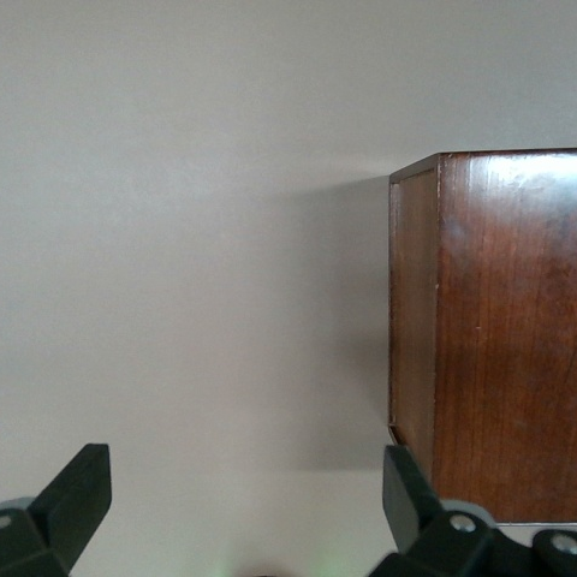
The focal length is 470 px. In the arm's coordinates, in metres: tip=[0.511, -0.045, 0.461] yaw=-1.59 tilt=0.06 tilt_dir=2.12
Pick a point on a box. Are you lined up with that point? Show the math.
Box: at (537, 335)
Where the gripper would land: (285, 298)
Error right in the image: about 0.228 m
Error up in the image: about -0.009 m
Image right, in the arm's axes = (cos(yaw), sin(yaw)) = (cos(-1.59), sin(-1.59)) = (-0.019, -1.000)
Image up, in the arm's axes = (-sin(yaw), cos(yaw)) = (1.000, -0.019)
Move = error right * image right + error up * image up = 0.228 * (-0.019, -1.000) + (-0.009) * (1.000, -0.019) = (-0.013, -0.228) m
New position = tip + move = (0.511, -0.045) + (-0.013, -0.228) = (0.498, -0.273) m
Distance to move = sqrt((-0.013)^2 + (-0.228)^2) = 0.228 m
Lined up (within 0.02 m)? 0.228 >= 0.02, so no
